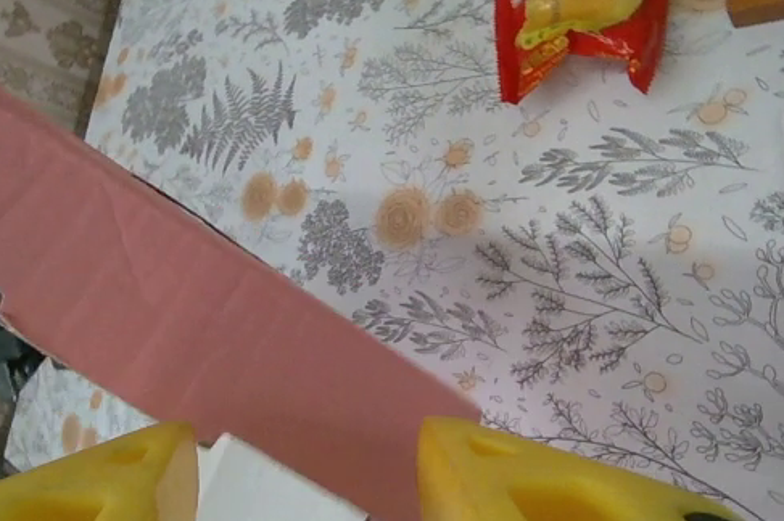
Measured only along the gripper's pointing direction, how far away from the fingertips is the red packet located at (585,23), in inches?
approximately 9.7in

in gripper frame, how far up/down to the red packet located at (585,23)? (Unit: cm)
up 2.4cm

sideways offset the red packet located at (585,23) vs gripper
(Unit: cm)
right 14.2cm

